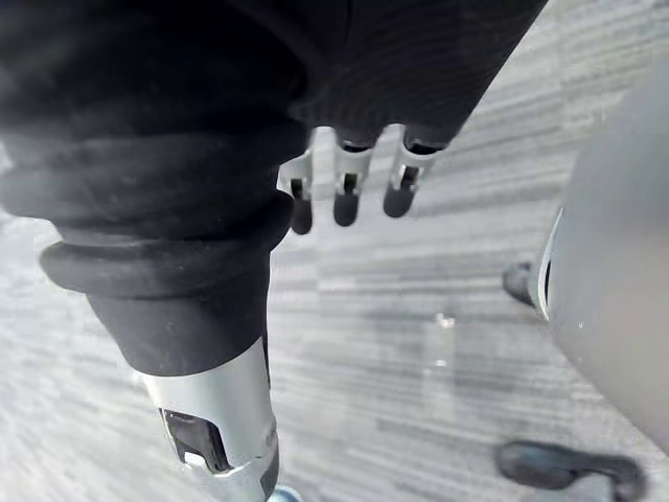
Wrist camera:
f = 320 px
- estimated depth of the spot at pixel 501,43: 8 cm
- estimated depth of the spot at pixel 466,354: 56 cm
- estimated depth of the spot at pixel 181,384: 7 cm
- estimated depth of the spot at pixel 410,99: 9 cm
